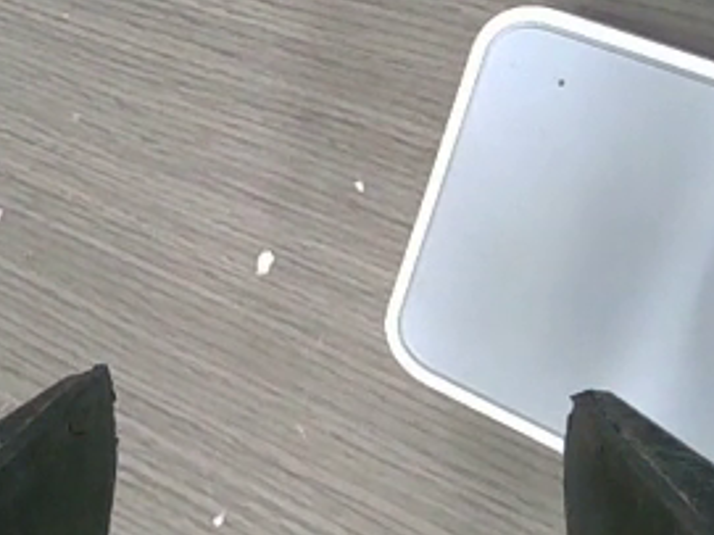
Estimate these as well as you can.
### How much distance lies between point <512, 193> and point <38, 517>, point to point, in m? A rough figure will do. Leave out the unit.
0.11

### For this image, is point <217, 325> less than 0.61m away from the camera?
yes

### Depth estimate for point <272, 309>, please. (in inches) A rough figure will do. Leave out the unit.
10

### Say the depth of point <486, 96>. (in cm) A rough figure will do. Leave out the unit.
19

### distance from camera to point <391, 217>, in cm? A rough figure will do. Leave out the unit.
23

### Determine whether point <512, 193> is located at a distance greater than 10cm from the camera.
yes

